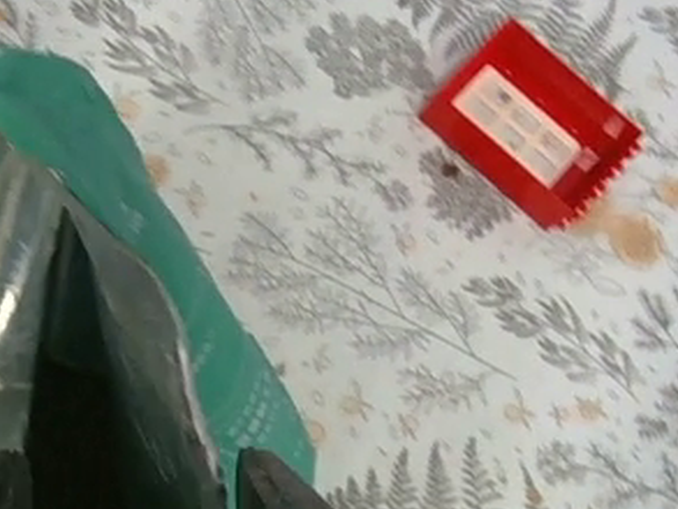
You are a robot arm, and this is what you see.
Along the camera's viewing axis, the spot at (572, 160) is 60.5 cm out.
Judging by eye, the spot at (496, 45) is 59.0 cm from the camera.
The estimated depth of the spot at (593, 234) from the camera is 59.9 cm.
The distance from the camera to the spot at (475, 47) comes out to 61.3 cm.
